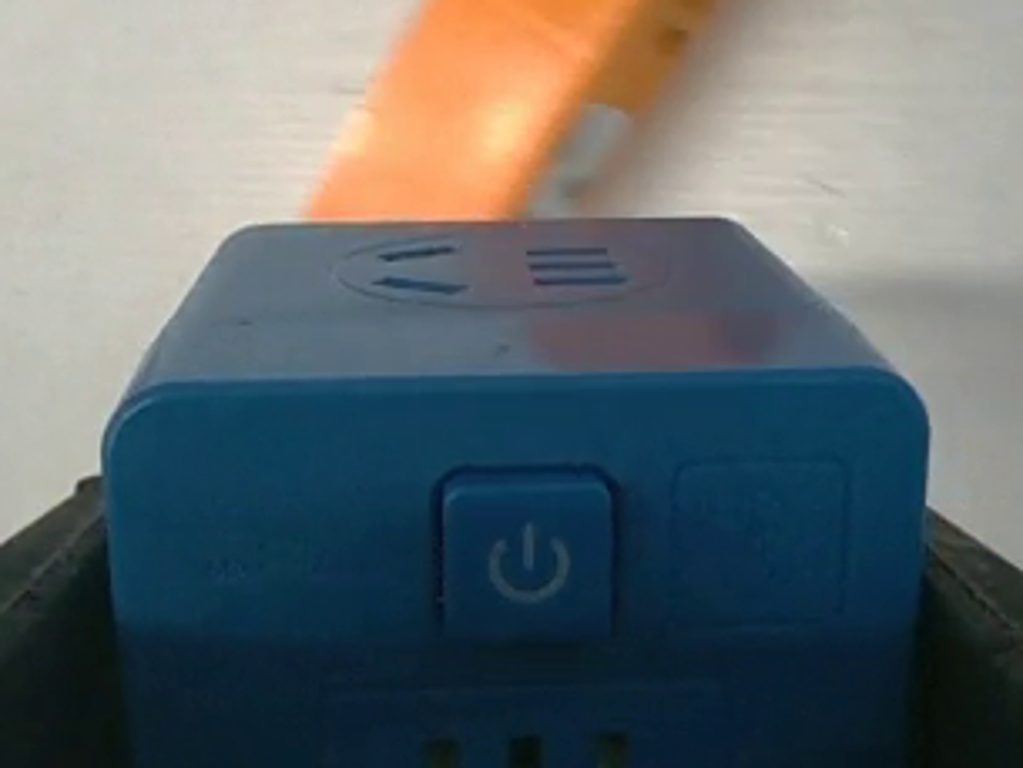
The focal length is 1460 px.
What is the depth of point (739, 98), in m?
0.274
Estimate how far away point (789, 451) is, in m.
0.100
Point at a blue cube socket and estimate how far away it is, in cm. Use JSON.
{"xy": [514, 622], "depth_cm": 9.9}
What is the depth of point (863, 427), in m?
0.100
